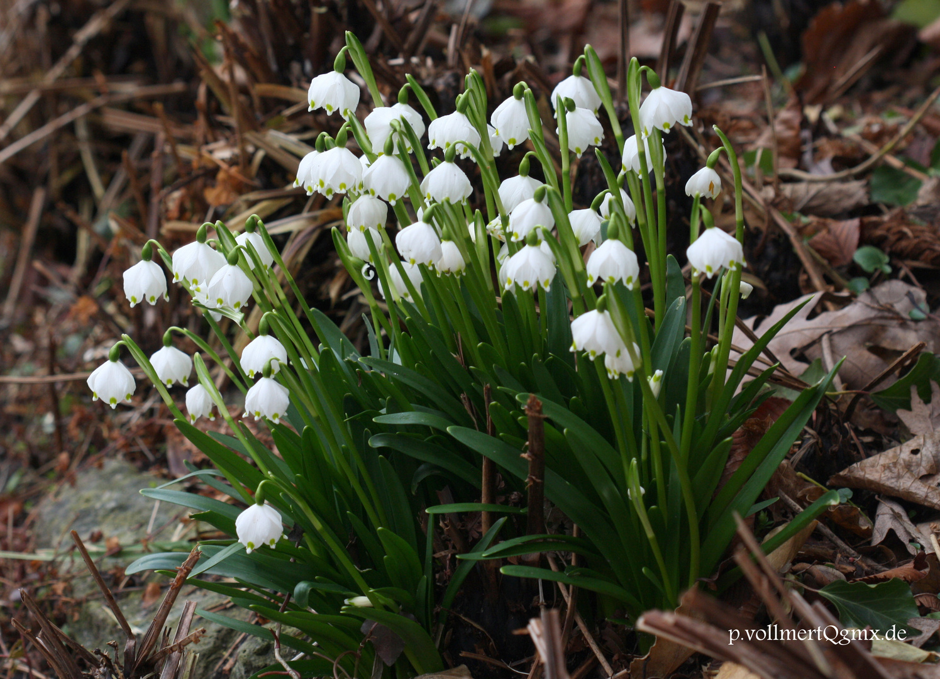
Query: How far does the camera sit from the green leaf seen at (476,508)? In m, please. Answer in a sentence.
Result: The camera is 0.386 metres from the green leaf seen at (476,508).
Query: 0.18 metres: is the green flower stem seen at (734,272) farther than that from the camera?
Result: yep
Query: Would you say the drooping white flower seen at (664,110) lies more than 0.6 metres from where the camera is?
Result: nope
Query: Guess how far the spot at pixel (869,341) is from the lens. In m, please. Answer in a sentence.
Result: It's roughly 0.533 metres from the lens.
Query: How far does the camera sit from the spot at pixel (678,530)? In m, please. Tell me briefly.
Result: Roughly 0.377 metres from the viewpoint.
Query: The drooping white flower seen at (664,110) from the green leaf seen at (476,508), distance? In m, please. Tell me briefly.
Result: About 0.172 metres, straight-line.
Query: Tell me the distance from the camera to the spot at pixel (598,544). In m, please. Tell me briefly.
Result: Around 0.383 metres.
